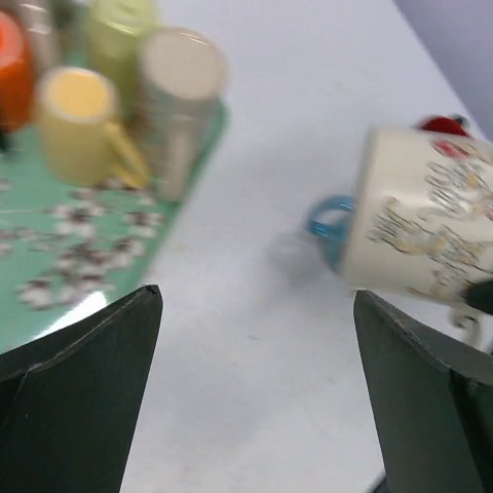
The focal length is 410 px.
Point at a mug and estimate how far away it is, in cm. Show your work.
Position in the image: (89, 148)
Endpoints: (58, 68), (104, 181)
Apparent span = √((104 − 58)² + (181 − 68)²) = 122 px
Real span ≈ 11.5 cm
Distance = focal length × real span ÷ apparent span = 410 × 11.5 ÷ 122 = 38.6 cm
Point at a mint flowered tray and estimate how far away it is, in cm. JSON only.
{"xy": [41, 251], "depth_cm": 39.1}
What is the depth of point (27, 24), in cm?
36.6
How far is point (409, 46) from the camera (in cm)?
70.3
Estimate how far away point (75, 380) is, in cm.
8.8
